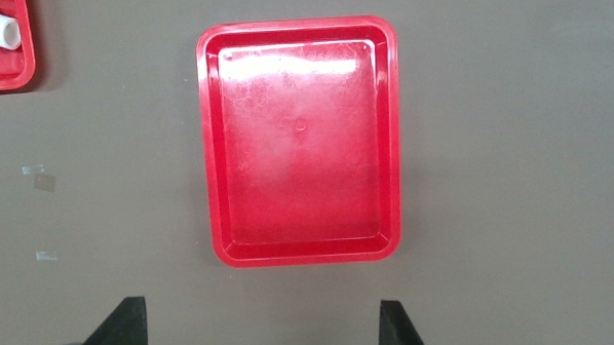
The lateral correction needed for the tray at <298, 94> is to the right.
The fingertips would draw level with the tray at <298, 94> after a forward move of 41 centimetres.
